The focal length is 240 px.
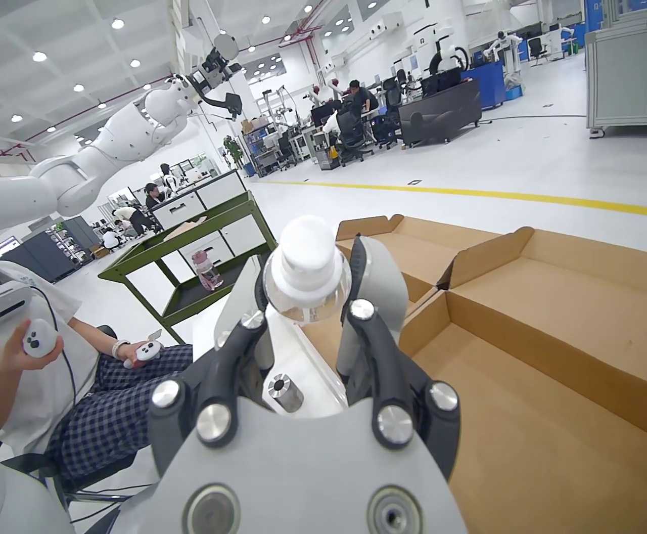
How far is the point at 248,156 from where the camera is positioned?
6060 mm

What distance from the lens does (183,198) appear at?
1756 millimetres

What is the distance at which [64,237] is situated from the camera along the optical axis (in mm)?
4407

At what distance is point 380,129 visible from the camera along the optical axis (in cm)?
447.5

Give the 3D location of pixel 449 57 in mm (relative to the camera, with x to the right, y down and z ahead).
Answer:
(1940, -2793, 3178)

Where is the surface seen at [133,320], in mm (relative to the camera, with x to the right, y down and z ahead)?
(-1802, 652, 2394)

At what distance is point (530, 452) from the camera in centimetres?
21.9

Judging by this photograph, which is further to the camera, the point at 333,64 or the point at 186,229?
the point at 333,64

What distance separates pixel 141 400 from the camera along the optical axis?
0.567m

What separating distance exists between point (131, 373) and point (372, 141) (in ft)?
16.626

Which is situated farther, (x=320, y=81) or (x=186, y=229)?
(x=320, y=81)

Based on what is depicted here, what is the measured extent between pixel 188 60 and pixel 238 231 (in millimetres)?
5277

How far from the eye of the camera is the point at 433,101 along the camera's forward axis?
3058 mm

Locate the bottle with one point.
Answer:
[306,284]

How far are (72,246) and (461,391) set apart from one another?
643.7 cm

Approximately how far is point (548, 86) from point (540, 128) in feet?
7.168

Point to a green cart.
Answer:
[201,244]

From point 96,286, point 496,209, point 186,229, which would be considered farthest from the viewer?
point 96,286

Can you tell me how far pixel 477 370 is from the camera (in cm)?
30.6
